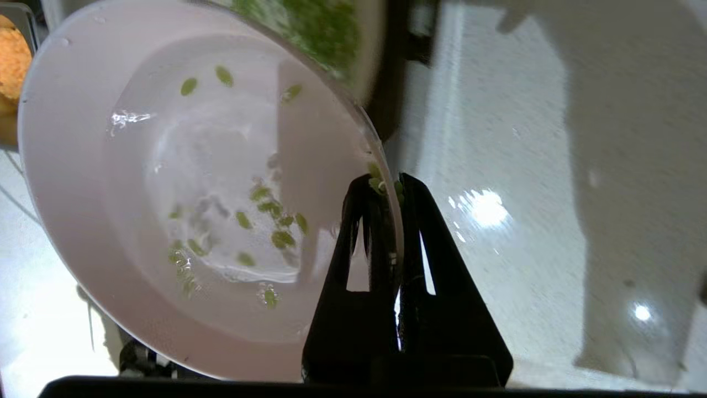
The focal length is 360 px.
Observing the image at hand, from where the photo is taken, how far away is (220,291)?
183 mm

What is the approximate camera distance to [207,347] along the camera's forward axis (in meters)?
0.173

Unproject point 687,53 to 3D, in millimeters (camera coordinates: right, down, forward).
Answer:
(271, -116, 288)

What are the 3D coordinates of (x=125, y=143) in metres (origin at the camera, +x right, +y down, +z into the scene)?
(-0.106, -0.025, 0.164)

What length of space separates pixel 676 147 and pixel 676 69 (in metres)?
0.065

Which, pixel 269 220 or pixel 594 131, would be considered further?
pixel 594 131

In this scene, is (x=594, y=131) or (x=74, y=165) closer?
(x=74, y=165)

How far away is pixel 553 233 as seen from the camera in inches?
13.71

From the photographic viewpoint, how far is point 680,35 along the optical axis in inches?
11.23

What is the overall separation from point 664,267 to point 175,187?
0.416 m

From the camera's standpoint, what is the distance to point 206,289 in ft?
0.602

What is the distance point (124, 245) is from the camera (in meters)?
0.176

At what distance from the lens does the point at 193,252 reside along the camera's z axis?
182 mm

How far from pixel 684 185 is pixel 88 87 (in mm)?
435

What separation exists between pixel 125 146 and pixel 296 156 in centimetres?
8.2

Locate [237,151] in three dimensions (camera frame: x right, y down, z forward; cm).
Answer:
(-5.3, -2.1, 16.3)

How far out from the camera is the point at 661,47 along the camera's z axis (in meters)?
0.291

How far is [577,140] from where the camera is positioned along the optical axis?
0.325 m

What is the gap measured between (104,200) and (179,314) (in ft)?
0.219

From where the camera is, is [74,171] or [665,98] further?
[665,98]
